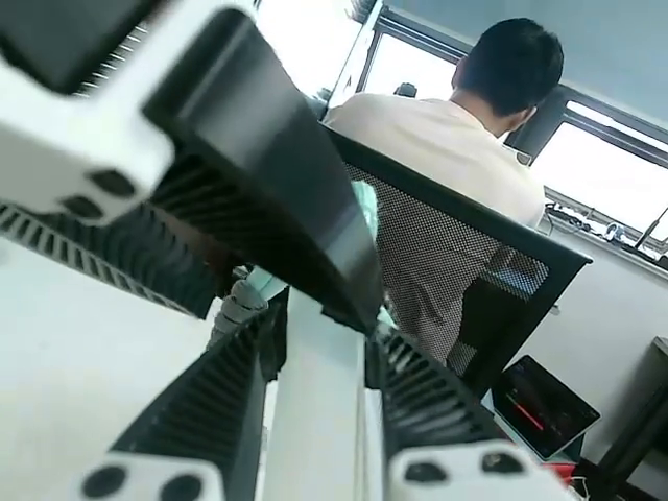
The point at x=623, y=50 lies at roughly 1.724 meters from the camera.
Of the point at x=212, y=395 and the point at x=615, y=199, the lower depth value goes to the point at x=212, y=395.
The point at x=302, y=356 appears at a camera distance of 0.122 meters.
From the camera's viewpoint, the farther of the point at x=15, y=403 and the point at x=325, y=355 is the point at x=15, y=403.
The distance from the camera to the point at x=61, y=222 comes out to 0.105 meters.
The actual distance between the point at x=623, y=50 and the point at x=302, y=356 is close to 2.050 meters.
